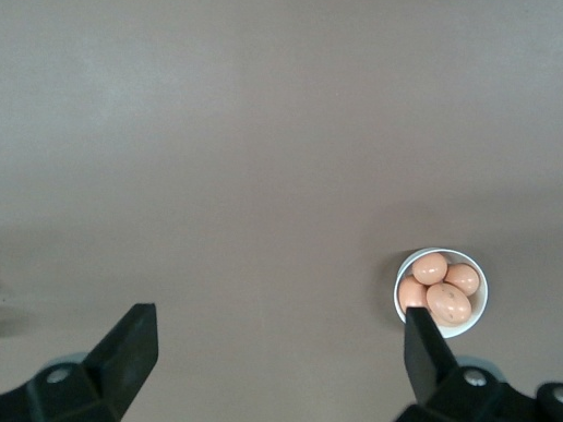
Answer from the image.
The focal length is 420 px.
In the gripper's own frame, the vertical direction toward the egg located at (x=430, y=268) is down.
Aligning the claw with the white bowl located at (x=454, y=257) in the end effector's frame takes 20 cm right and 11 cm down.
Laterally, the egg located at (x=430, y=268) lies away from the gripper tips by 16 cm right.
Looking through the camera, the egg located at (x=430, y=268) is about 53 cm away.
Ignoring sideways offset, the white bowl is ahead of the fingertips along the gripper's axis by 38 cm.
